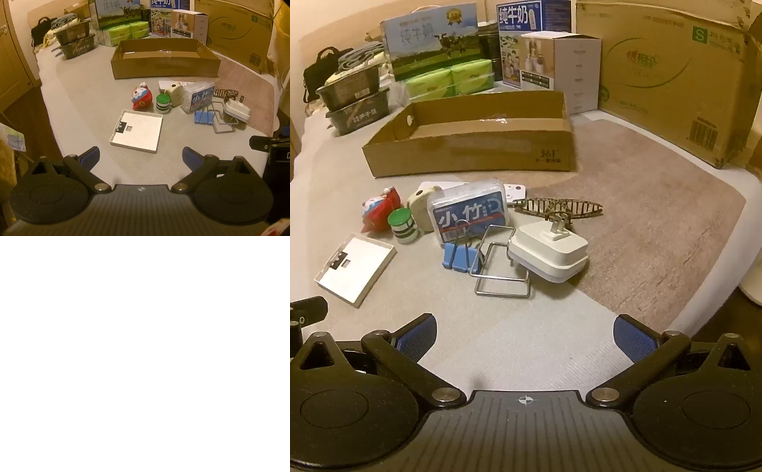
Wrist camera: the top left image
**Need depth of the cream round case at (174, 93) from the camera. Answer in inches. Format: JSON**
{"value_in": 11.0}

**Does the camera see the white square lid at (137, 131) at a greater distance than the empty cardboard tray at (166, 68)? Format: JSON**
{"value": false}

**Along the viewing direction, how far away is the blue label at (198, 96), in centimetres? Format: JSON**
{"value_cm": 26.5}

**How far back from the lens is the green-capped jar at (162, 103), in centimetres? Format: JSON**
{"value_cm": 27.4}

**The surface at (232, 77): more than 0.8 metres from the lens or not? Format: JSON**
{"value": false}

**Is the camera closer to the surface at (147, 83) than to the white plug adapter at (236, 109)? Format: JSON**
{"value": false}

